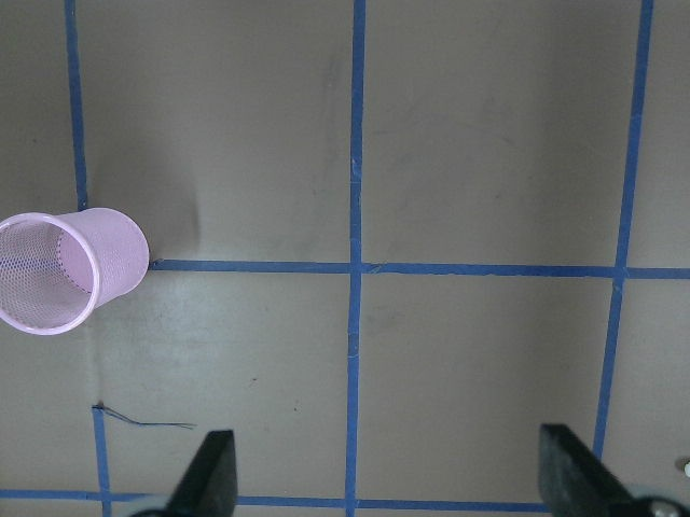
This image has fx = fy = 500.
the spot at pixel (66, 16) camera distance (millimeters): 422
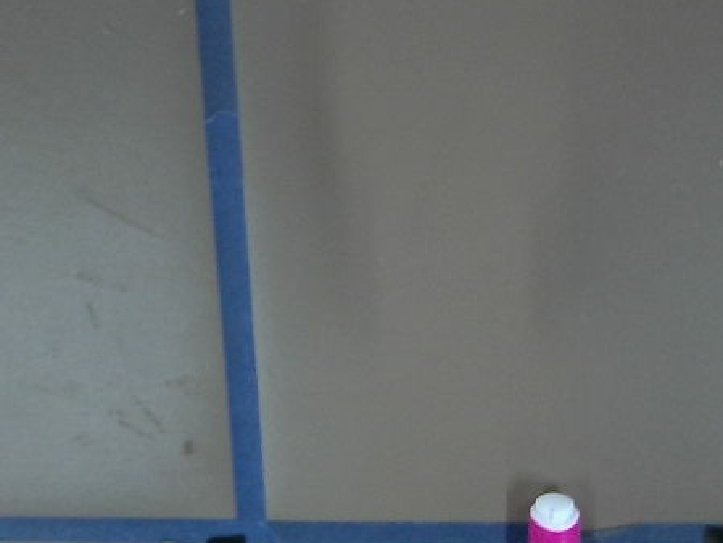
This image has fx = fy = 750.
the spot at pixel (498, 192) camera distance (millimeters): 218
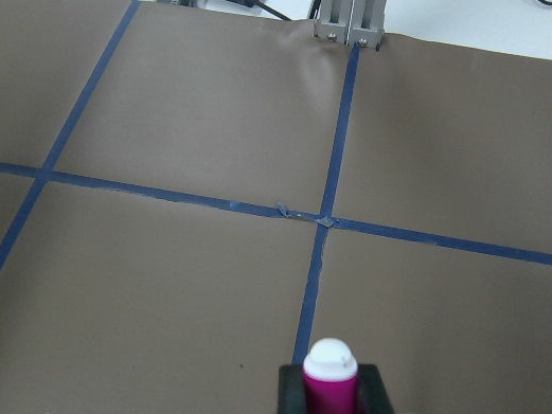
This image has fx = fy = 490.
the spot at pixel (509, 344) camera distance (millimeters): 358
